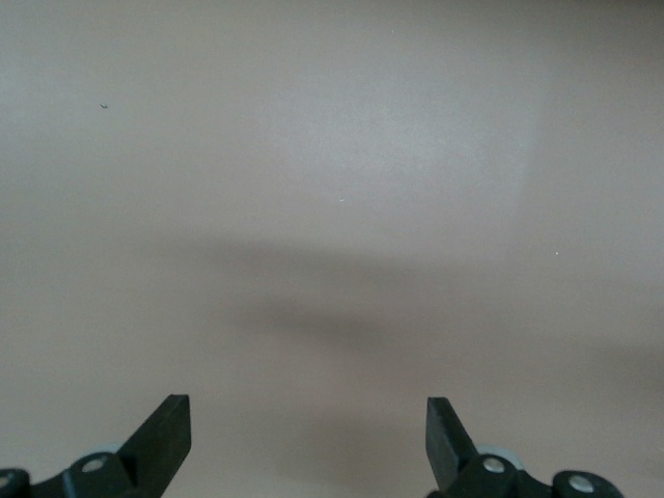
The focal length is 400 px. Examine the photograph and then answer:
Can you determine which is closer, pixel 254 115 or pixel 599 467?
pixel 254 115

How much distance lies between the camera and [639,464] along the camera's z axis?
52.9cm

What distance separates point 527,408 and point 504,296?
156 millimetres

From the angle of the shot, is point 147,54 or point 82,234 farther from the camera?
point 82,234

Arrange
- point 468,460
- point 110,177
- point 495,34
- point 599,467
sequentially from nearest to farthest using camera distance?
point 468,460, point 495,34, point 110,177, point 599,467

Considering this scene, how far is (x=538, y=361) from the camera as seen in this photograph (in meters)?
0.51

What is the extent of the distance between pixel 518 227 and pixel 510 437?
0.28 metres

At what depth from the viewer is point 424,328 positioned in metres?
0.51

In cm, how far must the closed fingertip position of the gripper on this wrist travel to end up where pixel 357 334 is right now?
35.6

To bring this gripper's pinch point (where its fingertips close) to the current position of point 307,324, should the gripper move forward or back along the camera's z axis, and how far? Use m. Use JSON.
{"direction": "forward", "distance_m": 0.351}

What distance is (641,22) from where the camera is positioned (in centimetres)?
44.5

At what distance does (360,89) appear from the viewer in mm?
468

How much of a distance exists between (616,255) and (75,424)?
0.74 meters

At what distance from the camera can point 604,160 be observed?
470 mm

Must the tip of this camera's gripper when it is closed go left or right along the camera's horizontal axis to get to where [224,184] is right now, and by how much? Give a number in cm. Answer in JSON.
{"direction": "left", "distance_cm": 12.5}

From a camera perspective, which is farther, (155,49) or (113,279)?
(113,279)

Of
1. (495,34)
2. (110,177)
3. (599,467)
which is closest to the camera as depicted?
(495,34)

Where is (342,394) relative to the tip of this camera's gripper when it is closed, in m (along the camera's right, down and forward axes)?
(0.020, 0.124, 0.364)

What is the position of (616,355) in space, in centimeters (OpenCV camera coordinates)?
(35.8, 13.0, 50.7)

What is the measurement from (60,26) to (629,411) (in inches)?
33.46

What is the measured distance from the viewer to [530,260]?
492 millimetres

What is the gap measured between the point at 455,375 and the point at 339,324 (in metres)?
0.17

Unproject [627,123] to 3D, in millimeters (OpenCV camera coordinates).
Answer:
(339, -150, 462)

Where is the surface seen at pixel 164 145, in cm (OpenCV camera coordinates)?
(-20.8, -13.1, 48.7)

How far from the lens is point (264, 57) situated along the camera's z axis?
1.529ft

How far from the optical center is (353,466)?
0.54 m

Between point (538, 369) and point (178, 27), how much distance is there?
609mm
